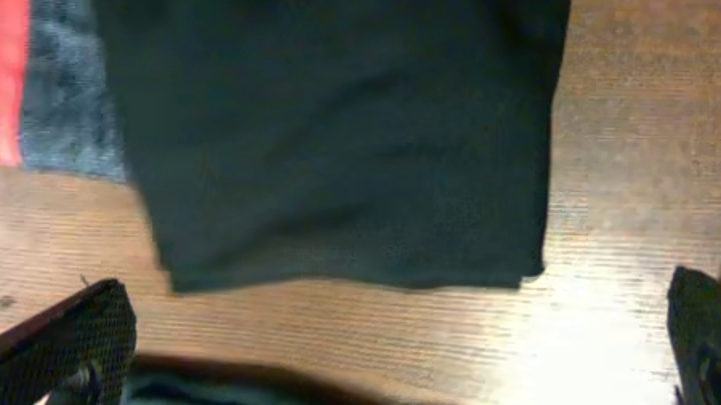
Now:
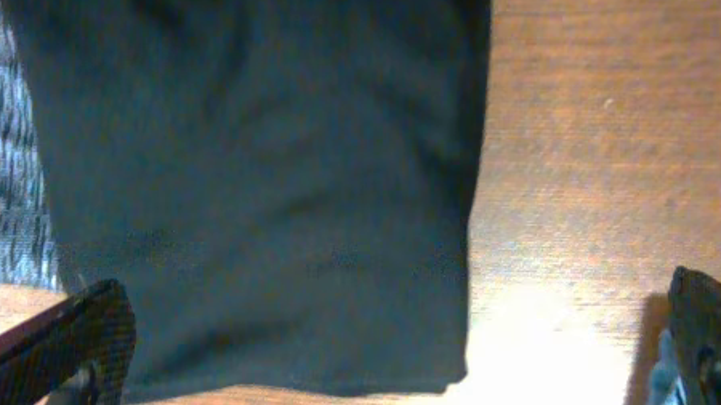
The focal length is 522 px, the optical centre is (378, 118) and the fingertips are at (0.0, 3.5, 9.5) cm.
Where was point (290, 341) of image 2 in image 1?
[359, 232]
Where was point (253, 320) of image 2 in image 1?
[320, 209]
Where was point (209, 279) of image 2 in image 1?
[272, 169]
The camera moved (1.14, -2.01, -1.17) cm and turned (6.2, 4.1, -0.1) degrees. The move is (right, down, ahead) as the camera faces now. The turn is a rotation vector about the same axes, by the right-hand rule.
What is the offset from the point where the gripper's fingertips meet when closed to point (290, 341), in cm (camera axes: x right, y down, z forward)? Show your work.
Match in image 1: (359, 232)
Lens distortion: small
Without the rotation = (359, 232) rotated by (-6.2, -4.1, 0.1) degrees = (320, 294)
Shift in y = 294 - 341 = -47 px
Pixels from centre = 294 - 118 = 176 px
Depth = (focal length * move down - pixels from centre * move ahead) / shift = (522 * (-2.01) - 176 * (-1.17)) / (-47) = (-1049.22 - (-205.92)) / (-47) = -843.3 / (-47) = 17.9 cm
Right of the camera = (x - centre x) * depth / focal length = (290 - 378) * 17.9 / 522 = -3.0 cm
Down from the camera = (y - centre y) * depth / focal length = (341 - 118) * 17.9 / 522 = 7.6 cm
From the fingertips = (right, down, depth) - fingertips = (-3.0, 7.6, 17.9) - (0.0, 3.5, 9.5) = (-3.0, 4.1, 8.4) cm
If I closed now, would that point be between the fingertips? no
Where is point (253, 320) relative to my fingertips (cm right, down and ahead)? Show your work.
Match in image 1: (320, 209)
Lens distortion: small
Without the rotation = (320, 209) rotated by (-6.2, -4.1, 0.1) degrees = (280, 270)
Shift in y = 270 - 320 = -50 px
Pixels from centre = 270 - 118 = 152 px
Depth = (focal length * move down - pixels from centre * move ahead) / shift = (522 * (-2.01) - 152 * (-1.17)) / (-50) = (-1049.22 - (-177.84)) / (-50) = -871.38 / (-50) = 17.4 cm
Right of the camera = (x - centre x) * depth / focal length = (253 - 378) * 17.4 / 522 = -4.2 cm
Down from the camera = (y - centre y) * depth / focal length = (320 - 118) * 17.4 / 522 = 6.7 cm
From the fingertips = (right, down, depth) - fingertips = (-4.2, 6.7, 17.4) - (0.0, 3.5, 9.5) = (-4.2, 3.2, 7.9) cm
If I closed now, would that point be between the fingertips? no
